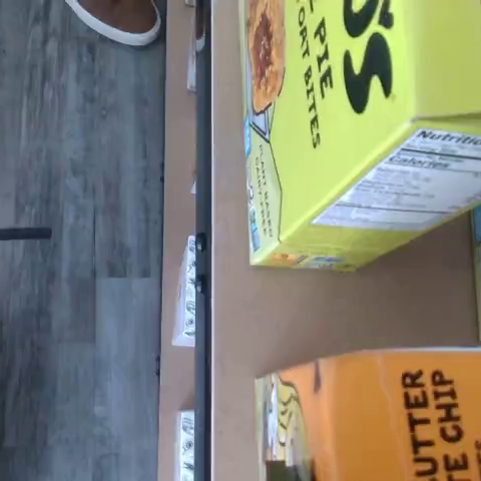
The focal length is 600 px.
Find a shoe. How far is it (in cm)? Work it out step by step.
Pixel: (130, 22)
Opposite edges: (84, 23), (159, 23)
Span in the image = 159 - 84 = 75 px
True span ≈ 12.9 cm
Depth = focal length * true span / span in the image = 600 * 12.9 / 75 = 103.2 cm
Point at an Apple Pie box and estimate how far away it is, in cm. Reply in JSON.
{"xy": [396, 112], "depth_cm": 13.5}
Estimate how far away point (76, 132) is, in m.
1.01
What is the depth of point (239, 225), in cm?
27.1
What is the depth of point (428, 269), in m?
0.28
